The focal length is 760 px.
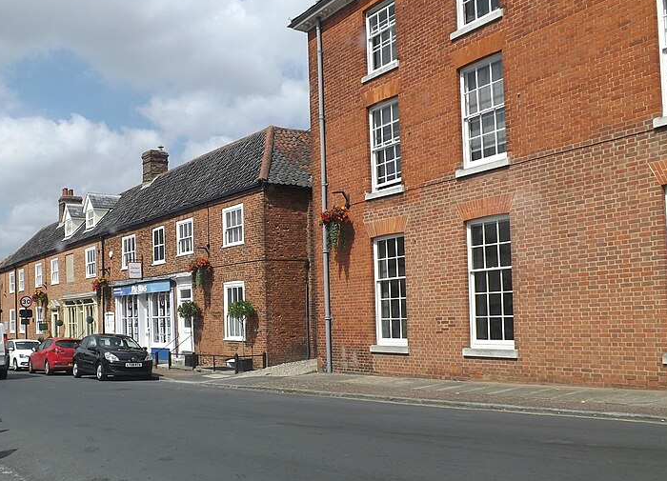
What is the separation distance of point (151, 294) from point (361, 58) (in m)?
16.6

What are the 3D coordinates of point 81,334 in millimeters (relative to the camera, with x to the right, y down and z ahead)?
(-13497, 5052, 40518)

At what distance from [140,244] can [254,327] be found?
10540mm

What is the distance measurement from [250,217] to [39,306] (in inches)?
1057

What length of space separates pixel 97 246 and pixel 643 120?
99.0ft

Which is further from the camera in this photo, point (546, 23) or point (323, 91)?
point (323, 91)

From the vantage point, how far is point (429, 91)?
17.5 m

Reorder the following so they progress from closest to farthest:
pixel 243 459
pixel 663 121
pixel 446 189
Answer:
pixel 243 459, pixel 663 121, pixel 446 189

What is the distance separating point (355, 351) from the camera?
1959cm

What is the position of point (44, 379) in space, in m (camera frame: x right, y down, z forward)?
(-9.26, 4.45, 24.21)

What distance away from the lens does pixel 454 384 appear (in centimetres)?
1596

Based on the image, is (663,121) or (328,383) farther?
(328,383)

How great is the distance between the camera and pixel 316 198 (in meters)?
21.0

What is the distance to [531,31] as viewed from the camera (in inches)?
595

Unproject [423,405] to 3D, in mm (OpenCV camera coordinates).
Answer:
(1591, 2915, 13549)

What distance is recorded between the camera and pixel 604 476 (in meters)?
7.07

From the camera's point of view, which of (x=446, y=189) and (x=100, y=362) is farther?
(x=100, y=362)

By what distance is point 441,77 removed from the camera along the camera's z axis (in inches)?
675

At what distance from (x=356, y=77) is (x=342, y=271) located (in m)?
5.09

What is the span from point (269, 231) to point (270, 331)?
322cm

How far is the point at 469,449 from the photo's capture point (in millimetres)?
8656

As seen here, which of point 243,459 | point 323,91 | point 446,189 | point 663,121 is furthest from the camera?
point 323,91

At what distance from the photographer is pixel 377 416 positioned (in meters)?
11.9
